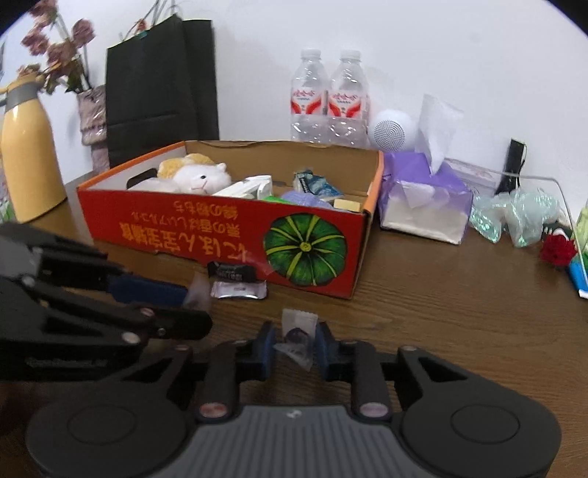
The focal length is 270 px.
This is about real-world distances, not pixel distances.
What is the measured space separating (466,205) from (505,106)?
0.27 meters

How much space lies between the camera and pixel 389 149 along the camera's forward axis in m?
0.36

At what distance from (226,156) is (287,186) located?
11.2 cm

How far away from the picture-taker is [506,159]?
1.145 feet

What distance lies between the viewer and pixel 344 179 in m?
0.36

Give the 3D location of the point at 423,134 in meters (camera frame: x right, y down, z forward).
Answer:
(0.138, -0.142, 0.255)

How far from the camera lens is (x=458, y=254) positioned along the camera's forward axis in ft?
0.83

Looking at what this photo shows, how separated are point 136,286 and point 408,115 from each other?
416mm

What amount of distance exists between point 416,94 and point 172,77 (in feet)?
1.34

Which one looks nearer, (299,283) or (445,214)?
(299,283)

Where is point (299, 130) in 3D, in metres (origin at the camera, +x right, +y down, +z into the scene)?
(0.001, -0.216, 0.411)

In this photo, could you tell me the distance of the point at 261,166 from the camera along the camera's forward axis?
38.9cm

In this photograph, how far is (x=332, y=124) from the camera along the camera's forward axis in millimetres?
383

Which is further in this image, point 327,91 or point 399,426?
point 327,91

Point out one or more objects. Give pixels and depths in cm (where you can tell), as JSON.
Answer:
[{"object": "purple tissue box", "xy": [423, 199], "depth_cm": 25.4}, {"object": "red cardboard box", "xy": [228, 230], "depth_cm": 19.3}, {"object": "yellow flask", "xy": [25, 151]}, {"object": "silver packet", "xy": [239, 290], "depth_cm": 20.1}, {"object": "white speaker", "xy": [390, 128], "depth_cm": 34.4}]

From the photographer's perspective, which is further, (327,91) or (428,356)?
(327,91)

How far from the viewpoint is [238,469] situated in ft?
0.12

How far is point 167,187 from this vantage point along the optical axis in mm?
303
